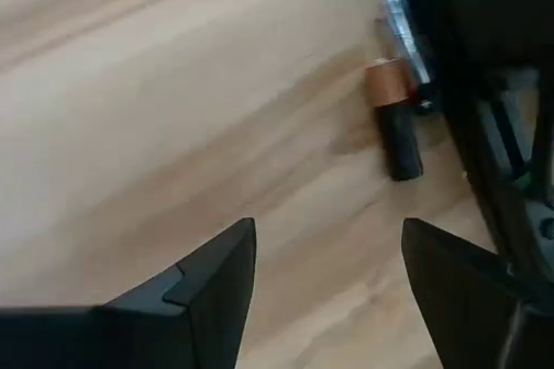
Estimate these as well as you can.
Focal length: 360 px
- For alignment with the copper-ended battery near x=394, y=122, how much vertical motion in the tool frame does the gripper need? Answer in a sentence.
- Moving 23 mm up aligns it.
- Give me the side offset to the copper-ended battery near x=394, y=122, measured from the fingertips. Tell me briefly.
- Approximately 27 mm right.
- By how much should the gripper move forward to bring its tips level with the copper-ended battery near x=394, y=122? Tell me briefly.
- The copper-ended battery near x=394, y=122: 49 mm.
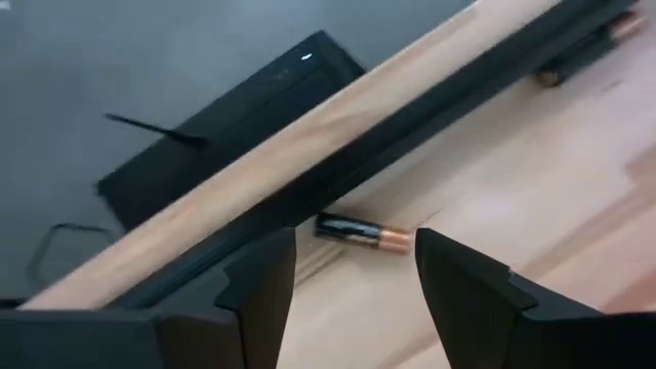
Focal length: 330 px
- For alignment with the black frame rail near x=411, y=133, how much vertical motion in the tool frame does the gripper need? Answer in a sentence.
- Moving 26 mm up aligns it.
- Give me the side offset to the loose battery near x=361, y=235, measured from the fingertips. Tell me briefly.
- Approximately 5 mm right.
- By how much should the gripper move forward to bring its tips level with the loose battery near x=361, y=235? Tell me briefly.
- The loose battery near x=361, y=235: 52 mm.
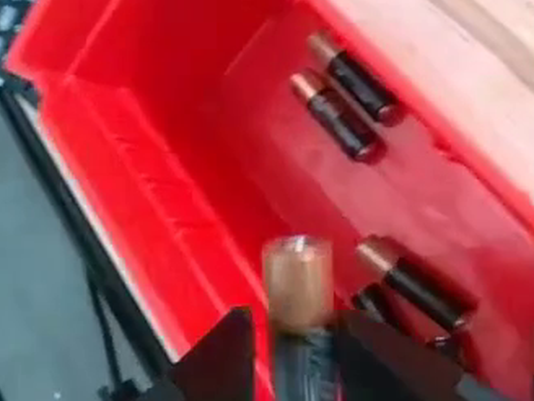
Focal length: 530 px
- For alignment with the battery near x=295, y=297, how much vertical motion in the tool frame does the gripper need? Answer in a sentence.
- Moving 9 mm up aligns it.
